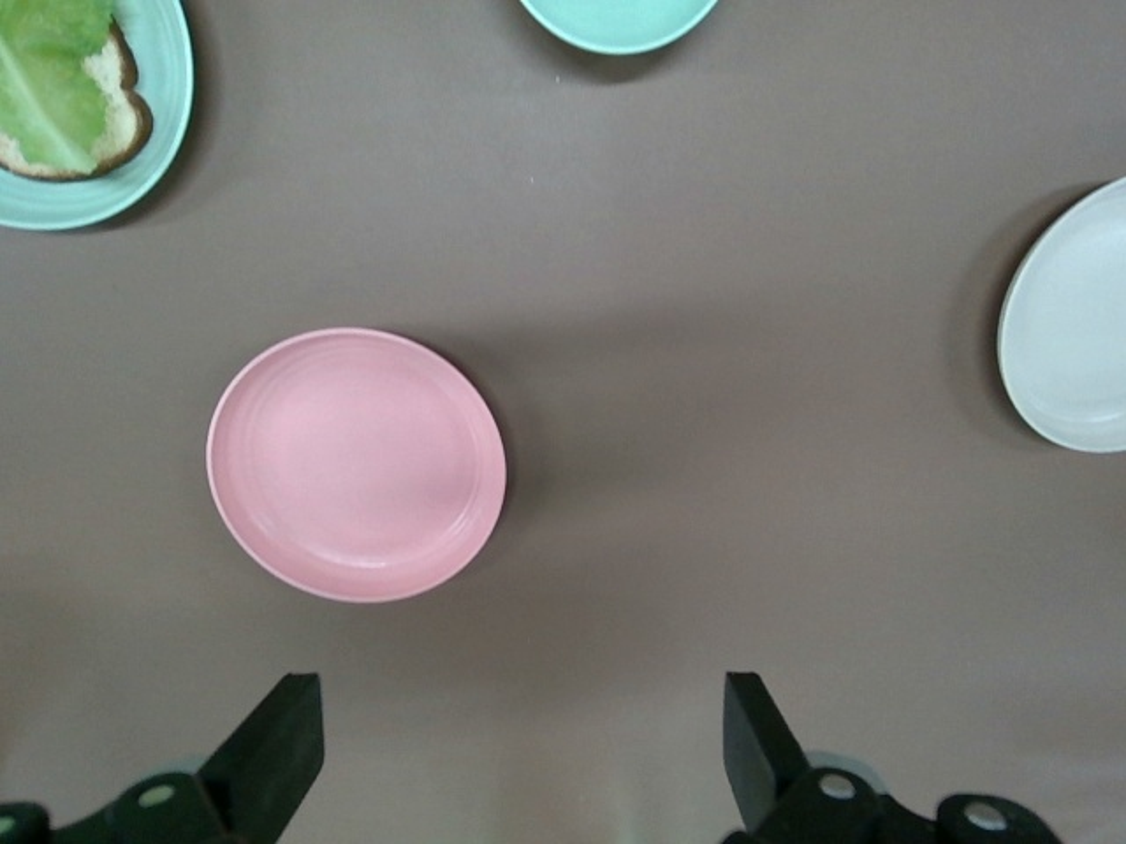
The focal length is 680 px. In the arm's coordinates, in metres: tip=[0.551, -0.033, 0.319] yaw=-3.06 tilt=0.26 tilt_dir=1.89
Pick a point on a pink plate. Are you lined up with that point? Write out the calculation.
Pink plate: pixel (358, 449)
Going straight down, the gripper lands at: (522, 362)
Offset right in the picture ≈ -0.118 m
Offset up in the picture ≈ -0.058 m
Picture right, in the arm's axes = (cos(yaw), sin(yaw)) = (cos(-3.06), sin(-3.06)) = (-0.997, -0.082)
Picture up, in the arm's axes = (-sin(yaw), cos(yaw)) = (0.082, -0.997)
Move = offset right × picture right + offset up × picture up = -0.118 × (-0.997, -0.082) + (-0.058) × (0.082, -0.997) = (0.113, 0.068) m
Goal = tip + move = (0.551, -0.033) + (0.113, 0.068) = (0.664, 0.035) m
Distance to move = √(0.113² + 0.068²) = 0.132 m
Lined up (within 0.02 m)? 0.132 ≥ 0.02, so no
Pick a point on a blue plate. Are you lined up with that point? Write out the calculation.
Blue plate: pixel (44, 206)
Going straight down, the gripper lands at: (522, 362)
Offset right in the picture ≈ -0.283 m
Offset up in the picture ≈ 0.109 m
Picture right, in the arm's axes = (cos(yaw), sin(yaw)) = (cos(-3.06), sin(-3.06)) = (-0.997, -0.082)
Picture up, in the arm's axes = (-sin(yaw), cos(yaw)) = (0.082, -0.997)
Move = offset right × picture right + offset up × picture up = -0.283 × (-0.997, -0.082) + 0.109 × (0.082, -0.997) = (0.291, -0.085) m
Goal = tip + move = (0.551, -0.033) + (0.291, -0.085) = (0.842, -0.118) m
Distance to move = √(0.291² + (-0.085)²) = 0.303 m
Lined up (within 0.02 m)? 0.303 ≥ 0.02, so no
